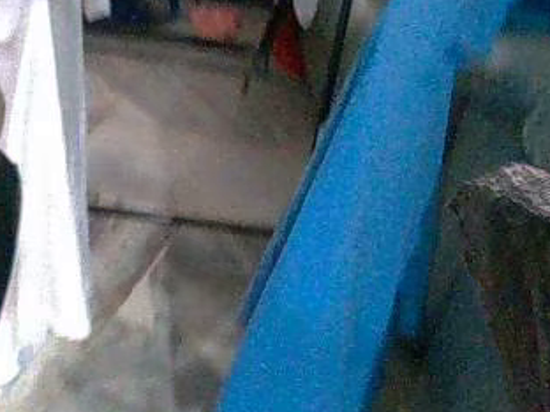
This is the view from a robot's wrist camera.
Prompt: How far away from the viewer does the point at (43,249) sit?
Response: Around 0.748 m.

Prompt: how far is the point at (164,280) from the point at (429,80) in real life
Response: Around 0.602 m.

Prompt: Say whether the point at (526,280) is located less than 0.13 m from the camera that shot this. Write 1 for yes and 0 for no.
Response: 1

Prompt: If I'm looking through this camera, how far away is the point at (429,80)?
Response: Around 0.725 m.

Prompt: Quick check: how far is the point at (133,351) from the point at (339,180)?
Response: Around 0.476 m.

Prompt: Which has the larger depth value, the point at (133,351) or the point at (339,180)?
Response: The point at (133,351).

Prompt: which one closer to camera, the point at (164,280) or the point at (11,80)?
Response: The point at (11,80).

